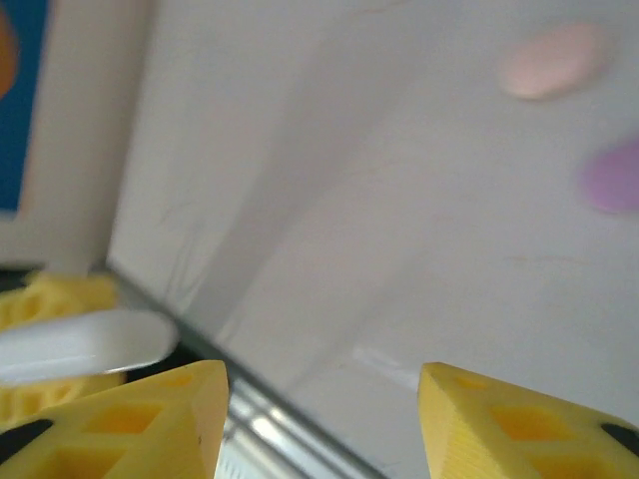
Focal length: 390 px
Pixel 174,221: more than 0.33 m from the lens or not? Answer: Yes
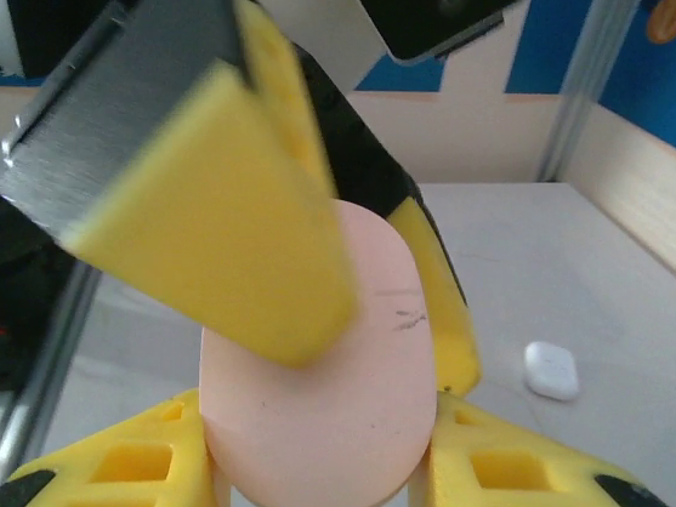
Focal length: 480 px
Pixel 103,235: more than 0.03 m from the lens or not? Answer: Yes
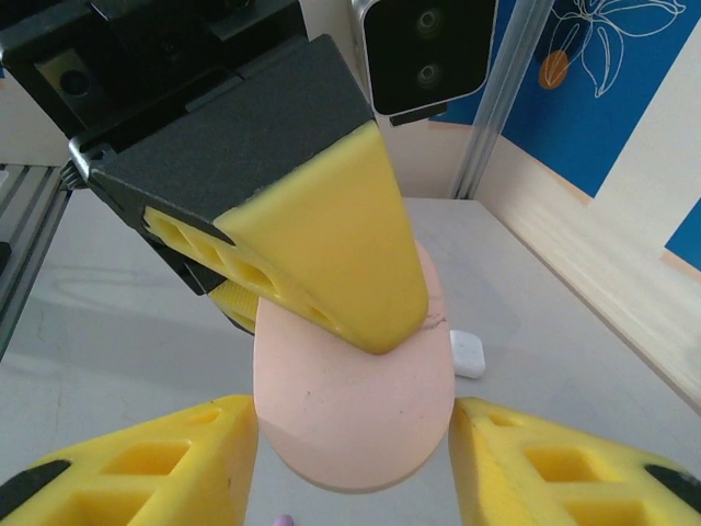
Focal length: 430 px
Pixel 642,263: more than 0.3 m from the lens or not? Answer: Yes
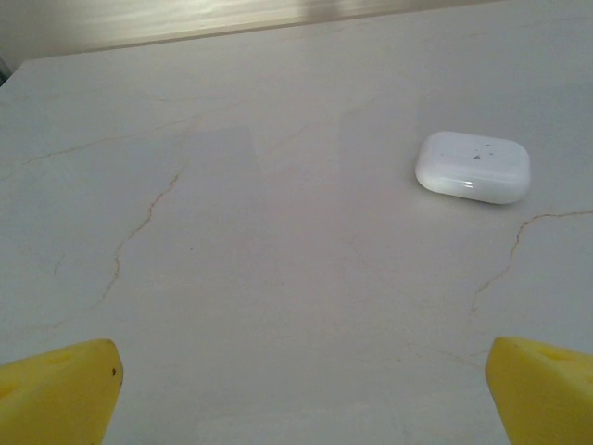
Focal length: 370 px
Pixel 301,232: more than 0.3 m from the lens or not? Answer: No
